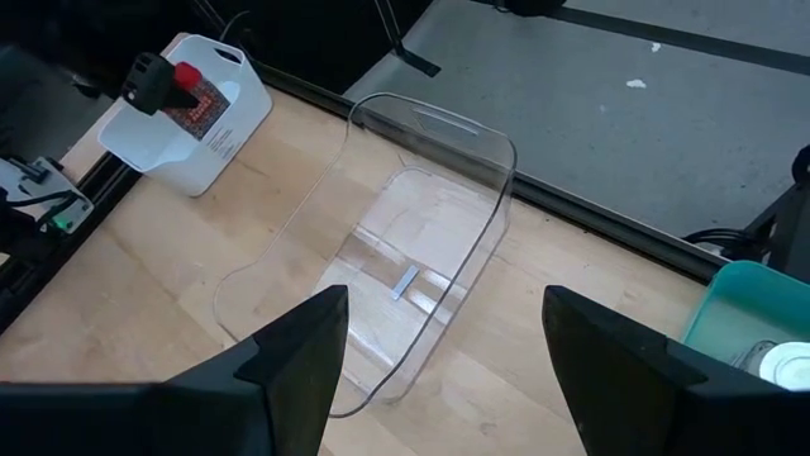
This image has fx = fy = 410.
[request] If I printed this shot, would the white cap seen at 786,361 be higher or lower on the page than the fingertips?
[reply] The white cap seen at 786,361 is lower in the shot.
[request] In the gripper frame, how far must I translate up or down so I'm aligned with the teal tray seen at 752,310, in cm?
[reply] Offset is 11.7 cm down.
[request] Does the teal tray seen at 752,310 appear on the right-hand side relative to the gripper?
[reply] yes
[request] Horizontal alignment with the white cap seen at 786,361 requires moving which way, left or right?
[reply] Right, judging by the image.
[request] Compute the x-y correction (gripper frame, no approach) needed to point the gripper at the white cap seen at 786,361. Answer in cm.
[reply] Shift 19.5 cm right and 8.8 cm down.
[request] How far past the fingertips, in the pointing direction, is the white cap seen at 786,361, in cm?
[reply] About 8.5 cm.
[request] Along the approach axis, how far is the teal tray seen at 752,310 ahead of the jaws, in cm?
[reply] 18.3 cm more.
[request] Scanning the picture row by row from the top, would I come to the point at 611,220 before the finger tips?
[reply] Yes.
